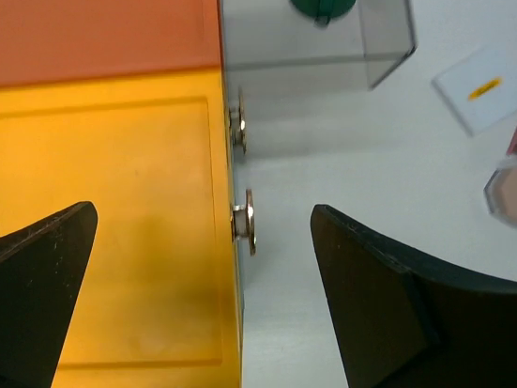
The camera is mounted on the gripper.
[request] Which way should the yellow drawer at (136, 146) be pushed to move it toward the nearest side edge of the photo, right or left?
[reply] left
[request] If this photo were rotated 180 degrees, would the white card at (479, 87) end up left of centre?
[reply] yes
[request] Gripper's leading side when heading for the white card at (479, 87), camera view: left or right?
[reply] right
